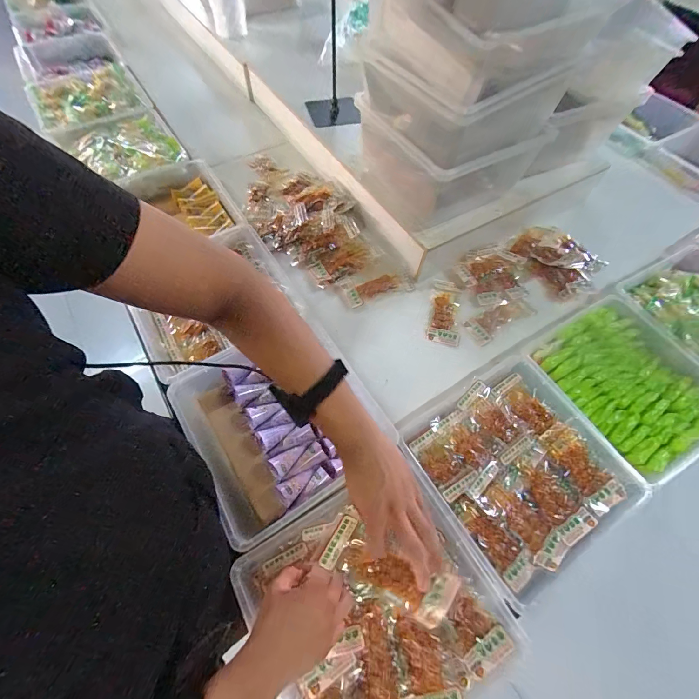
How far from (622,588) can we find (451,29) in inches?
69.15

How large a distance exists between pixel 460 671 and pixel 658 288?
0.847 metres

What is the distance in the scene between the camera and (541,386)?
24.45 inches

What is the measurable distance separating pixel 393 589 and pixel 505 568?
20.3 cm

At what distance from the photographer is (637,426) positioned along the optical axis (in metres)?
0.618

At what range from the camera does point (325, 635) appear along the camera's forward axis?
1.299ft

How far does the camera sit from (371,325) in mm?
721

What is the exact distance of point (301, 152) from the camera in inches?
40.30

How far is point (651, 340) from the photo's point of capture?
0.708 m

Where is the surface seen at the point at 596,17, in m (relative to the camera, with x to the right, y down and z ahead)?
(0.336, -0.450, 0.464)

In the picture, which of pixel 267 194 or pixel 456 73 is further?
pixel 267 194

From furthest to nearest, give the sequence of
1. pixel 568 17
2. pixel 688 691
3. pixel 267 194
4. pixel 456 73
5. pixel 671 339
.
pixel 688 691 → pixel 267 194 → pixel 671 339 → pixel 456 73 → pixel 568 17

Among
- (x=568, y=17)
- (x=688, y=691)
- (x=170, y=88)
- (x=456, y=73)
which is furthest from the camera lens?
(x=170, y=88)

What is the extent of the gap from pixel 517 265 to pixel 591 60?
1.217 feet

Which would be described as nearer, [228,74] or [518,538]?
[518,538]

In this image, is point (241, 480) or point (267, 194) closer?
point (241, 480)

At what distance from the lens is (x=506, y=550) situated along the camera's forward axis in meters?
0.504

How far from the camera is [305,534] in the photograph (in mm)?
498

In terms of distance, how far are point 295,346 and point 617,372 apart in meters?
0.670

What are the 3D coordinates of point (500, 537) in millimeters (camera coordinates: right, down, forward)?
(225, 280, 511)

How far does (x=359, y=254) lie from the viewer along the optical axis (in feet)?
2.583

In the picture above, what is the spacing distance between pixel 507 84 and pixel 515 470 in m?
0.593

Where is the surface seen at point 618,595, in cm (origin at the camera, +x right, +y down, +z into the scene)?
(98.5, 90.3, 125.4)
